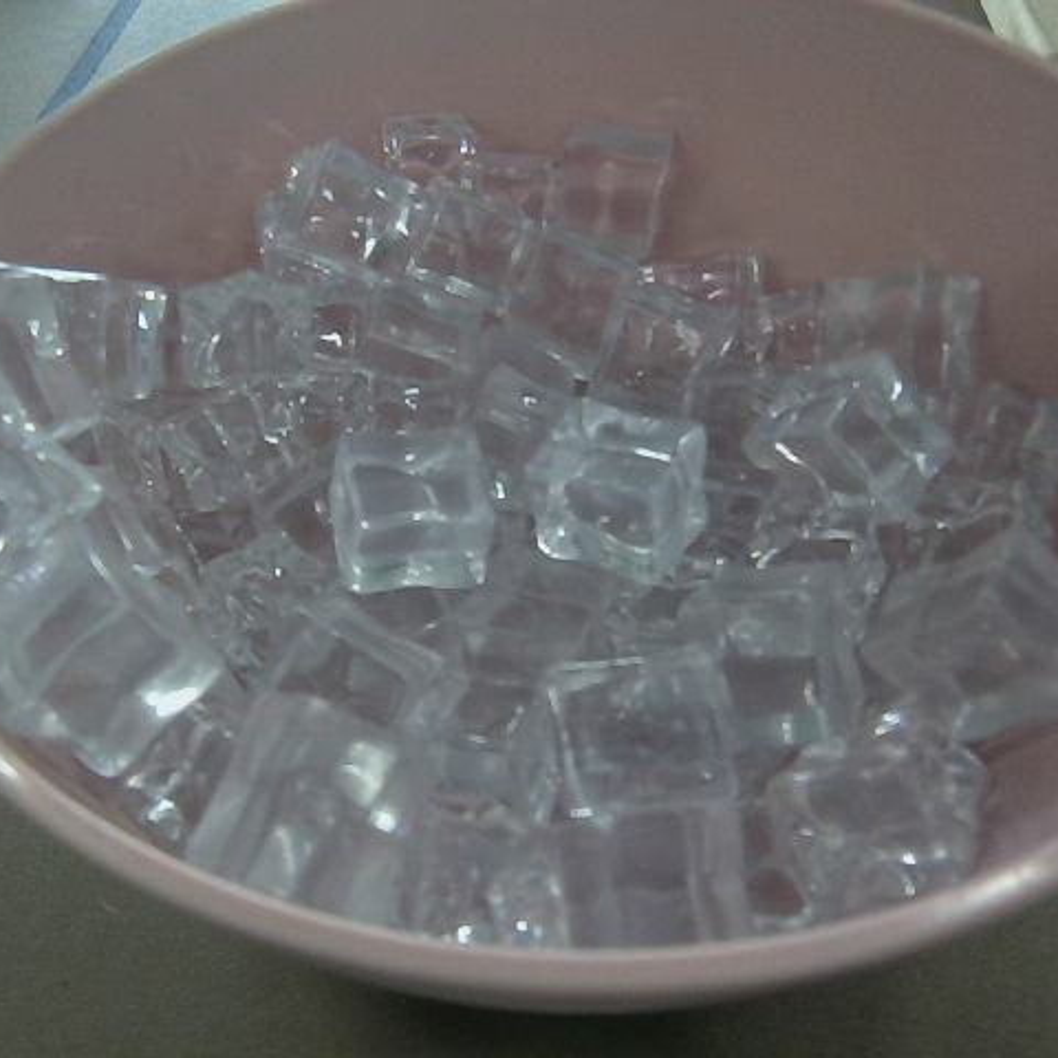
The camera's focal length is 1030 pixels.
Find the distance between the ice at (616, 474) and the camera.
~17.3 cm

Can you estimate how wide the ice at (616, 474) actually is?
~3.1 cm

